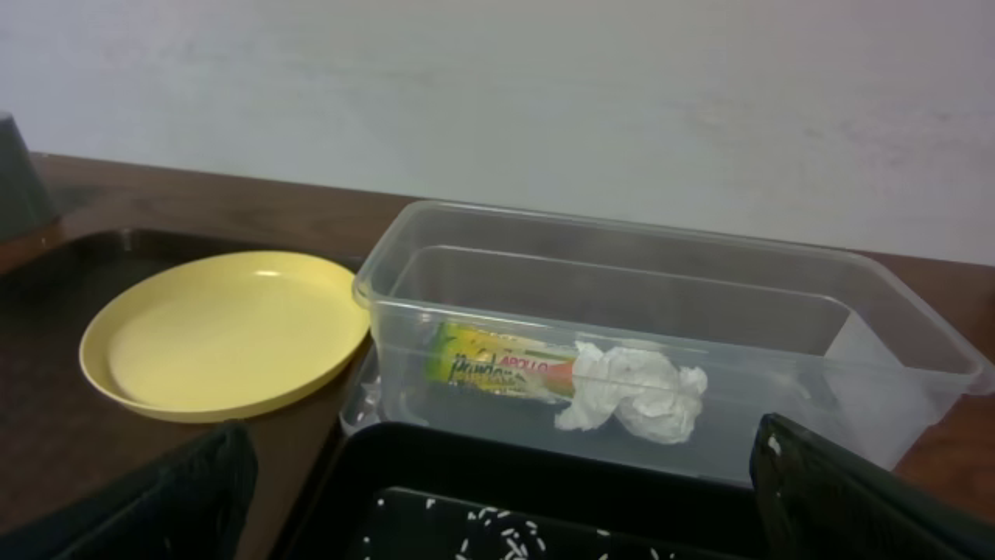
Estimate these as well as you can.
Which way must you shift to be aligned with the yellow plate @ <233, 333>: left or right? left
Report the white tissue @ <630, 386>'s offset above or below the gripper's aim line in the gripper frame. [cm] down by 8.8 cm
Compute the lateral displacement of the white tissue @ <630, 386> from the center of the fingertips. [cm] right by 7.0 cm
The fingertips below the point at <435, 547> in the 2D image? no
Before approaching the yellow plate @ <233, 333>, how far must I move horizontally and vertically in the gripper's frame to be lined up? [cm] left by 19.0 cm, then down by 11.8 cm
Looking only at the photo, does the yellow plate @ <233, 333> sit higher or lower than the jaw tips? higher
